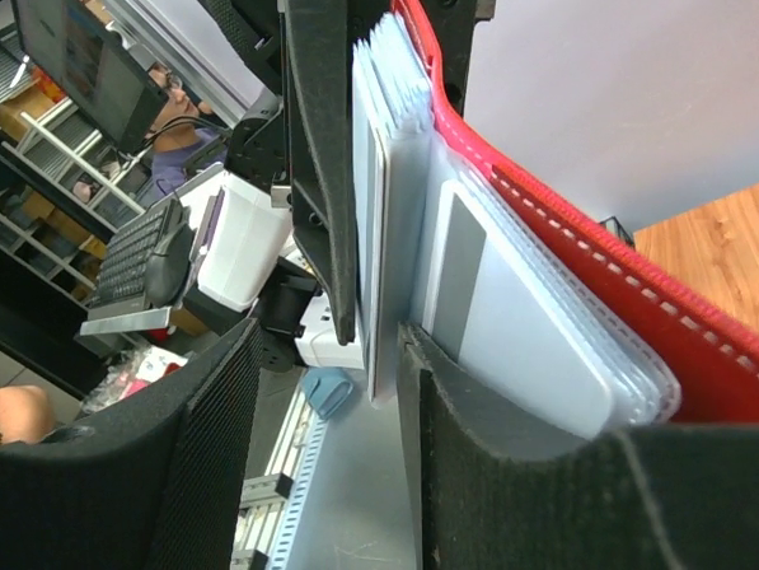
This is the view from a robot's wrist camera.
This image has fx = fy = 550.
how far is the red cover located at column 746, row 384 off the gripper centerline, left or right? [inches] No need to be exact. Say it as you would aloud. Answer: Two inches to the right.
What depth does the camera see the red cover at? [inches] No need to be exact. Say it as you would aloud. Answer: Three inches.
